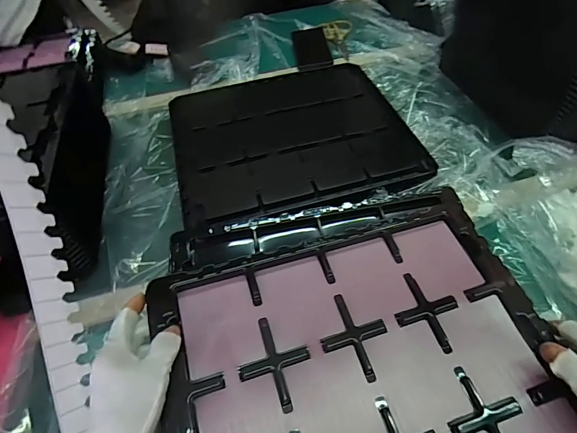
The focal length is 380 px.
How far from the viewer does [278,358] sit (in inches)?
14.27

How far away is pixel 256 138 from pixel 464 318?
1.363ft

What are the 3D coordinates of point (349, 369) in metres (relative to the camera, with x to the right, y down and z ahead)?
(0.058, 0.145, 0.357)

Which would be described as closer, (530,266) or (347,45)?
(530,266)

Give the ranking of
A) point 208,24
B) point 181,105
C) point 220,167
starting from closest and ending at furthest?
1. point 220,167
2. point 181,105
3. point 208,24

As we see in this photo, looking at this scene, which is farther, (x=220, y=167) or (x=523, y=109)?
(x=523, y=109)

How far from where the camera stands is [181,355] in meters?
0.364

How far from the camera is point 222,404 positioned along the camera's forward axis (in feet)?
1.120

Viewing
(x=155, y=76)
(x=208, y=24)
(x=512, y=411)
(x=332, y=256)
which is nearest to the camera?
(x=512, y=411)

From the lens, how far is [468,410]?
13.09 inches

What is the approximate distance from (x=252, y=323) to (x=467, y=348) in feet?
0.702

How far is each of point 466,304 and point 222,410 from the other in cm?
26.3

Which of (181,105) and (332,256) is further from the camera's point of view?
(181,105)

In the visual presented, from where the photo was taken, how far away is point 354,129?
0.641m

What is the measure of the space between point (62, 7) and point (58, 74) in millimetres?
602

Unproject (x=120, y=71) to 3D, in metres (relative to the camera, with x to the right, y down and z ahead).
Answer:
(-0.363, -0.314, 0.844)

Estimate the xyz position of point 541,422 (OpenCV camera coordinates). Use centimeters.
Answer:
(22.2, 18.0, 32.2)

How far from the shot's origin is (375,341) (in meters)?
0.372

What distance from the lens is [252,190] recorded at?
55.7 cm

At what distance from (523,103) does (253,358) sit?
821 mm

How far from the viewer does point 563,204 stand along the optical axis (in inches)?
18.82

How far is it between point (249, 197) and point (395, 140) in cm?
25.7

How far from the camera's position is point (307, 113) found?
0.667m
